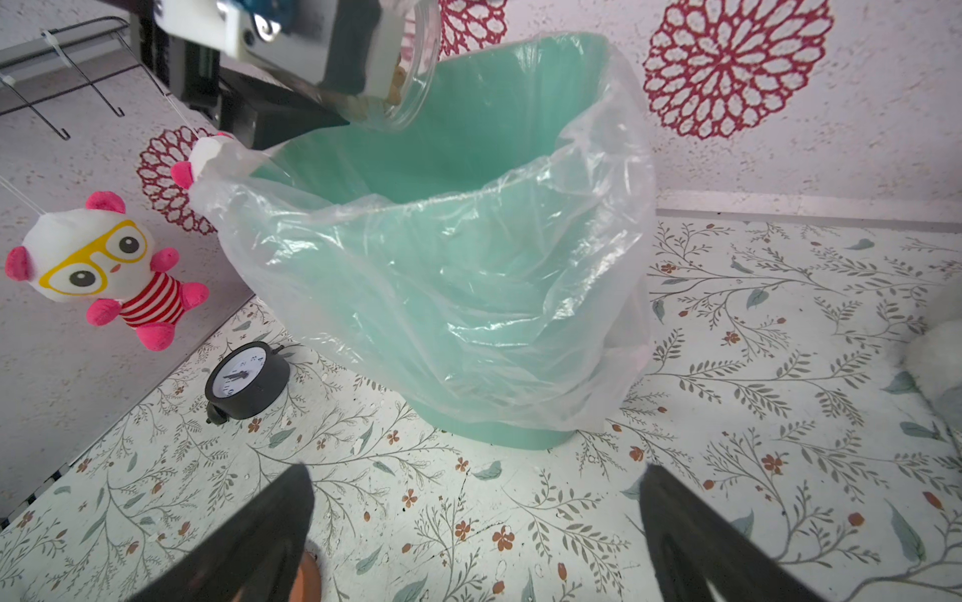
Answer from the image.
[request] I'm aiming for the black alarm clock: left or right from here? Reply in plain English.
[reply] It's left for the black alarm clock.
